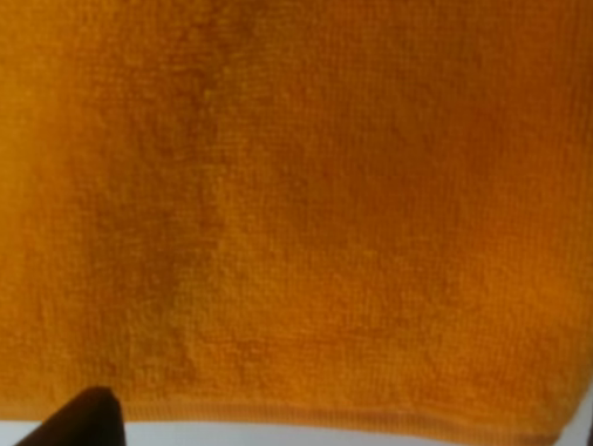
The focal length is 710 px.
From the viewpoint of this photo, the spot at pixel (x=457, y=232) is 16cm away.
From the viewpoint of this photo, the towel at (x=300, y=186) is 16cm away.
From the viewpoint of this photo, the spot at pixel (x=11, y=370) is 17cm away.
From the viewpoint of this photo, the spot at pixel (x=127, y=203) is 16cm away.
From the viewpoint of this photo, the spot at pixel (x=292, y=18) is 15cm away.
